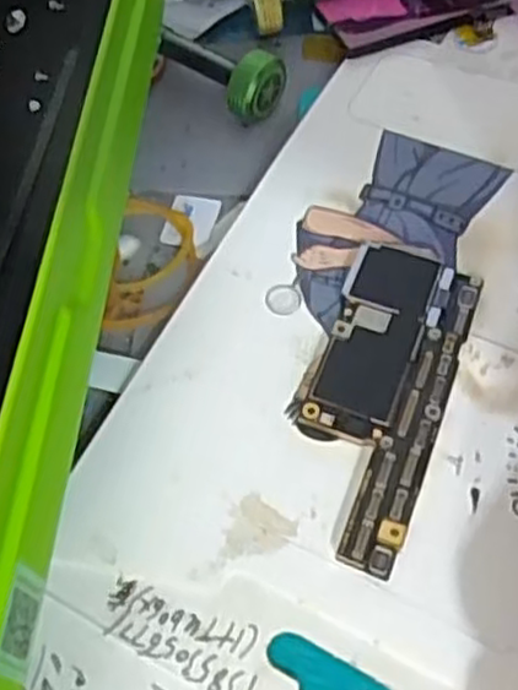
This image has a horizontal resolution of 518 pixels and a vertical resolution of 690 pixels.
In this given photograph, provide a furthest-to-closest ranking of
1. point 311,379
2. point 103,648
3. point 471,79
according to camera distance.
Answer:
point 471,79, point 311,379, point 103,648

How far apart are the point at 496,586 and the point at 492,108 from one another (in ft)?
0.385

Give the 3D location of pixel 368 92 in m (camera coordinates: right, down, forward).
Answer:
(0.029, -0.066, 0.213)

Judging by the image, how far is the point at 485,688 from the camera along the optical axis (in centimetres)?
14.6

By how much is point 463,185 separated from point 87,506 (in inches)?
4.40

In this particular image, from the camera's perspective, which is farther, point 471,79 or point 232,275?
point 471,79

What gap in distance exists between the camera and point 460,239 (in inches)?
7.45

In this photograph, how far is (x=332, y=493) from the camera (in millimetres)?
161

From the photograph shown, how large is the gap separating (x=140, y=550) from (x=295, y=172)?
0.095 metres

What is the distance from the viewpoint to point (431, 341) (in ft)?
0.566

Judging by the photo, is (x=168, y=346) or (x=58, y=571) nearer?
(x=58, y=571)

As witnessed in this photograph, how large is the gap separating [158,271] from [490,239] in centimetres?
7.6

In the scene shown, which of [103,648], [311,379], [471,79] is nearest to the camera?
[103,648]

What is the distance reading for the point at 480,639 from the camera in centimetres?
14.9

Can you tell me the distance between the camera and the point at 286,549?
0.157 m

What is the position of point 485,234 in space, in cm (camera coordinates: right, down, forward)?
(5.1, -2.5, 18.9)

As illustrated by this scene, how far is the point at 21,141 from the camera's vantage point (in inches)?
6.48

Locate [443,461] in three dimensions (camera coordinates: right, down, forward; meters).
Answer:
(0.035, 0.022, 0.164)

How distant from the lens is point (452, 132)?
0.205m

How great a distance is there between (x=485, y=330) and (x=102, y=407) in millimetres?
82

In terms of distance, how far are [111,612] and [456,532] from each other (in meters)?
0.064

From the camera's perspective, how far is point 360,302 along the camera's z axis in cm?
17.8
